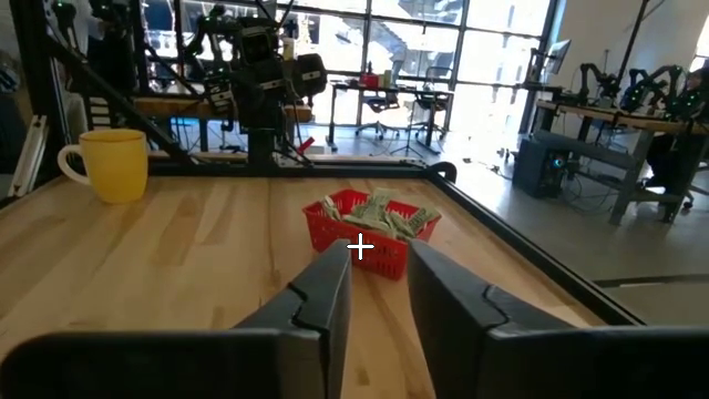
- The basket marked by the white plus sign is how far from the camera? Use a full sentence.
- Relative to the camera, the basket marked by the white plus sign sits at a depth of 42.6 cm.
